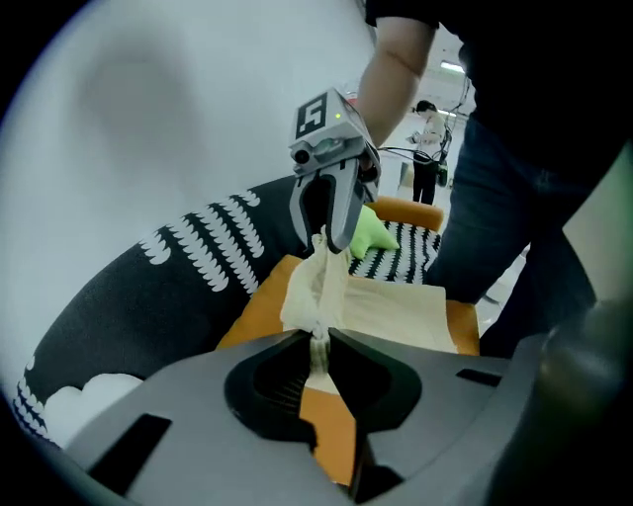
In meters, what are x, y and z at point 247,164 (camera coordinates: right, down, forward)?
(-0.209, -0.271, 0.389)

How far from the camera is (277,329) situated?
9.93 inches

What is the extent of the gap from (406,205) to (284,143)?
0.63 meters

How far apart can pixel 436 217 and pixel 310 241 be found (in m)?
0.79

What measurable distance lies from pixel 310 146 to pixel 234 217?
0.26 metres

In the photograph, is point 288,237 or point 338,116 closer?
point 338,116

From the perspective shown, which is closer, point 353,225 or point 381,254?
point 353,225

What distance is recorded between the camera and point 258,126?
1.192 feet

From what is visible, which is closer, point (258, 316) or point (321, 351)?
point (321, 351)

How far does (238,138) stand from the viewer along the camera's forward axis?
327 millimetres

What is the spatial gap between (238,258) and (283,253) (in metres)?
0.16

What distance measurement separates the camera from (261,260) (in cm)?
40.6

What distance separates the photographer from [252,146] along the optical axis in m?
0.38

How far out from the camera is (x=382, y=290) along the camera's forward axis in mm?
251

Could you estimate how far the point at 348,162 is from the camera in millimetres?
149

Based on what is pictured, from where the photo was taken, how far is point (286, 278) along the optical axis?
34.9cm

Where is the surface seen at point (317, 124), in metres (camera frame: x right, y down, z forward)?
(0.001, -0.150, 0.140)
